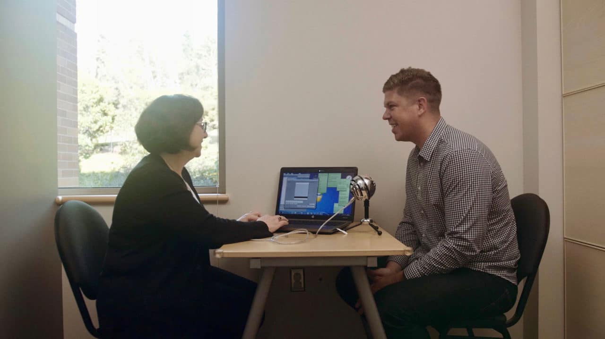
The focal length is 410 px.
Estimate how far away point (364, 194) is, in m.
1.873
